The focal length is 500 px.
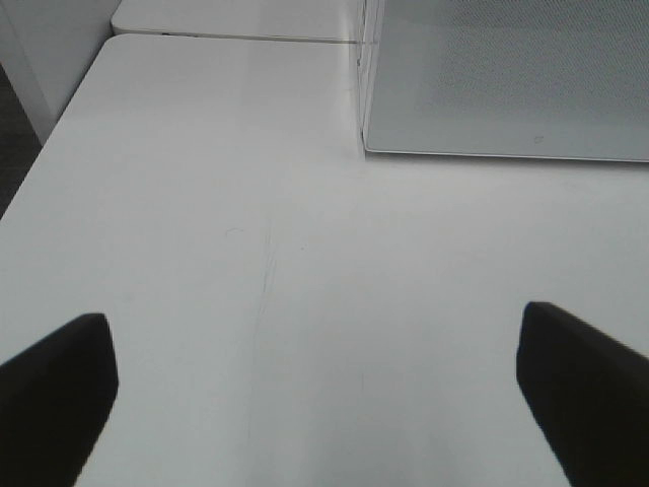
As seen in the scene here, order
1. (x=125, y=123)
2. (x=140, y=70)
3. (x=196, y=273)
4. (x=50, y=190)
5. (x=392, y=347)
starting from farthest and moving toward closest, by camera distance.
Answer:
(x=140, y=70), (x=125, y=123), (x=50, y=190), (x=196, y=273), (x=392, y=347)

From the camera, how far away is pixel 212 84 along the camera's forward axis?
2.041 feet

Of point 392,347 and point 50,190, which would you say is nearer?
point 392,347

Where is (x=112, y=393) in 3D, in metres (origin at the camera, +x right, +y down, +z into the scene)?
(-0.050, 0.041, 0.119)

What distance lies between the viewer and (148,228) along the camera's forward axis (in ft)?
1.517

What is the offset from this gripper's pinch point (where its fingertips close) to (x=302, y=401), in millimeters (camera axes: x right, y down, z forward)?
(-14, 96, 237)

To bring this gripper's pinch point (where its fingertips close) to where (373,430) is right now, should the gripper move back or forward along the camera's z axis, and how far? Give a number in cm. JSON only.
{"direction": "forward", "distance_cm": 22.5}

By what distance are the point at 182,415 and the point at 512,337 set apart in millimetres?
256

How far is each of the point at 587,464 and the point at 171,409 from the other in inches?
12.28

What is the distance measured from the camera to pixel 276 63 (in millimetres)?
658

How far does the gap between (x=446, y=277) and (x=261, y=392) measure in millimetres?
184

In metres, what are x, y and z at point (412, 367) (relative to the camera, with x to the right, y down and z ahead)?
(0.067, 0.110, 0.377)

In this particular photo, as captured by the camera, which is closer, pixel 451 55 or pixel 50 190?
pixel 451 55

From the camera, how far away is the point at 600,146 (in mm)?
512

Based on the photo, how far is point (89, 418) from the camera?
0.108m

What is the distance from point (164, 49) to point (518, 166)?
0.474 meters

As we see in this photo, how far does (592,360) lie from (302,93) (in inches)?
21.88

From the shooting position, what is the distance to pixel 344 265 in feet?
1.443

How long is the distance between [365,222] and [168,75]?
0.337 m

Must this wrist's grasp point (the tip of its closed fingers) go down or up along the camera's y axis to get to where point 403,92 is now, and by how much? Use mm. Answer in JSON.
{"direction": "up", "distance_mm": 149}

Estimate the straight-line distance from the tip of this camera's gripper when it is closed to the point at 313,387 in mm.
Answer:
260

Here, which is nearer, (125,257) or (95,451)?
(95,451)

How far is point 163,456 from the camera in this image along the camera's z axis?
0.332 meters

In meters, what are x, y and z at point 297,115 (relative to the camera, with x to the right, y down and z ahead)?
(-0.029, -0.124, 0.585)

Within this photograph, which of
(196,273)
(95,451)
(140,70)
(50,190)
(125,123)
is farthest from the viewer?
(140,70)

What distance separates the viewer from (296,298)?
416 mm

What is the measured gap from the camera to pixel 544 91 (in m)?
0.463
